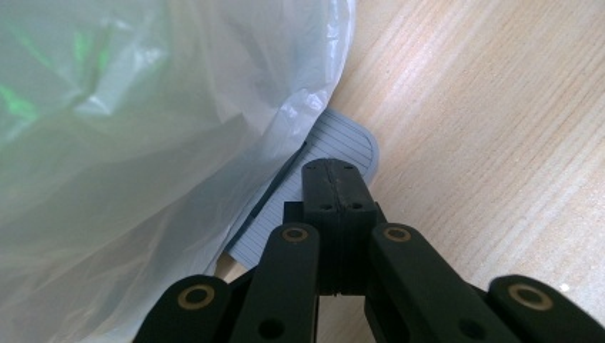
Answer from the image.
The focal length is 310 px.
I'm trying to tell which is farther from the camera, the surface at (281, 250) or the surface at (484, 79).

The surface at (484, 79)

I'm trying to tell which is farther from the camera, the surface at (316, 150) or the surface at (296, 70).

The surface at (316, 150)

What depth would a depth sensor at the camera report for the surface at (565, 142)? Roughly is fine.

About 4 inches

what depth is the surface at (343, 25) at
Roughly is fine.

About 4 inches

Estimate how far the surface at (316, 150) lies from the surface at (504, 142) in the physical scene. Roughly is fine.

About 3 inches

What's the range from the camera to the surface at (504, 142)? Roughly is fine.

About 4 inches

